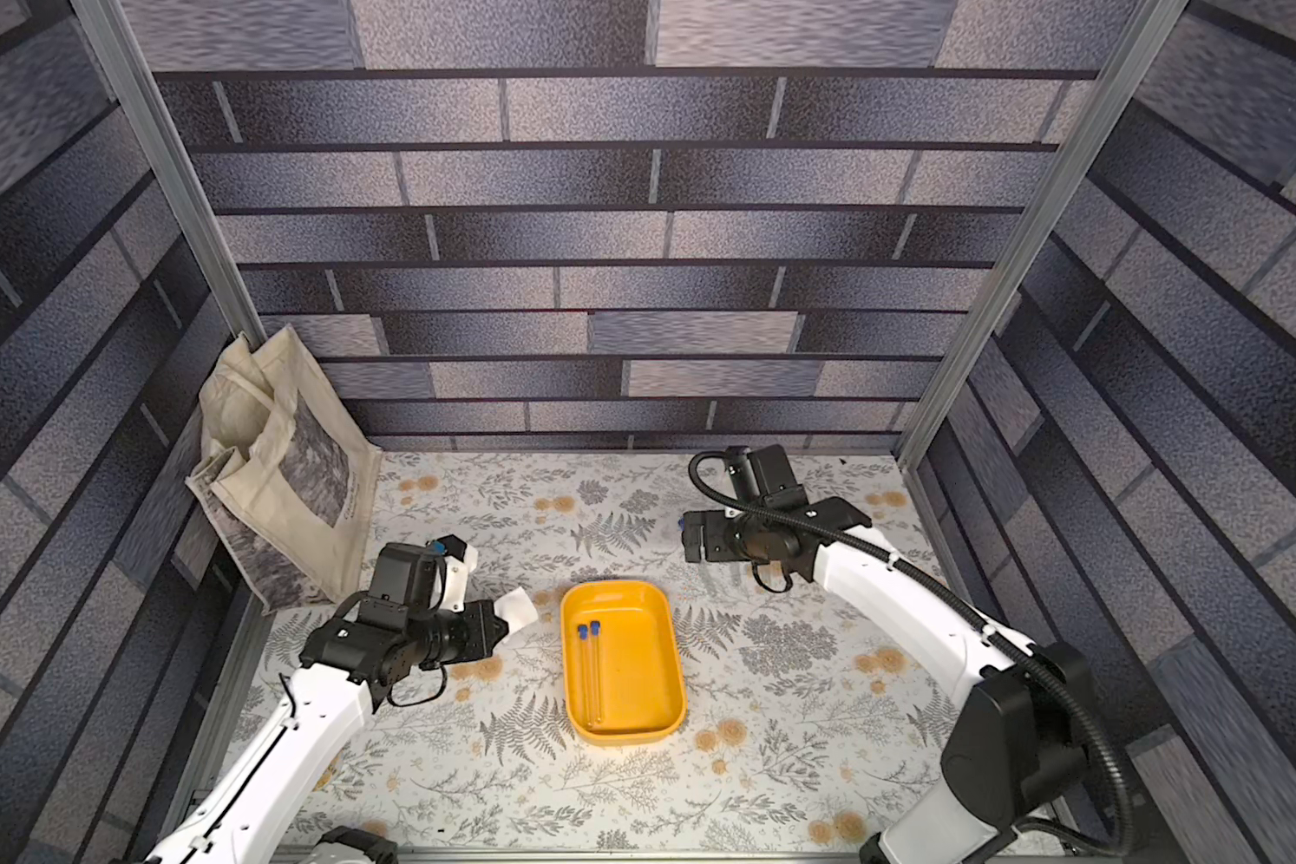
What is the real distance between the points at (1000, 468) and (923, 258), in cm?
35.4
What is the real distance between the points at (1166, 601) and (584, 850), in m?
0.747
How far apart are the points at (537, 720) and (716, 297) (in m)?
0.720
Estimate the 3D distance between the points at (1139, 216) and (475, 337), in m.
0.911
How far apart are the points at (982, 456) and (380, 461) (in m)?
1.079
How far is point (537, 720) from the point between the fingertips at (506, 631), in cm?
18.0
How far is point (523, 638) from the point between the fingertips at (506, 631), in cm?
18.5
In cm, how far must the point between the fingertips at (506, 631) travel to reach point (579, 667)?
18.9
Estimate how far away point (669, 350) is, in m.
1.109
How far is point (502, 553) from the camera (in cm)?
108.7
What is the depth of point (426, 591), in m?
0.643
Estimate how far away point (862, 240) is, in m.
0.958
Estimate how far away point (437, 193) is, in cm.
89.3
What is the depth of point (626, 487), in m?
1.191
